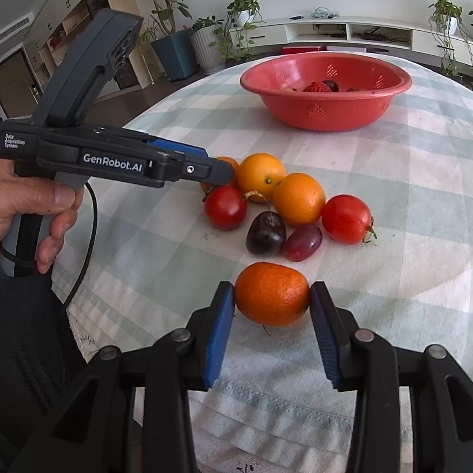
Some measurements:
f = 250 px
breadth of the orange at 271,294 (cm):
4
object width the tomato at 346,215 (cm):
3
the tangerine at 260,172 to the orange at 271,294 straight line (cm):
10
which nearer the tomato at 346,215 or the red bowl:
tomato
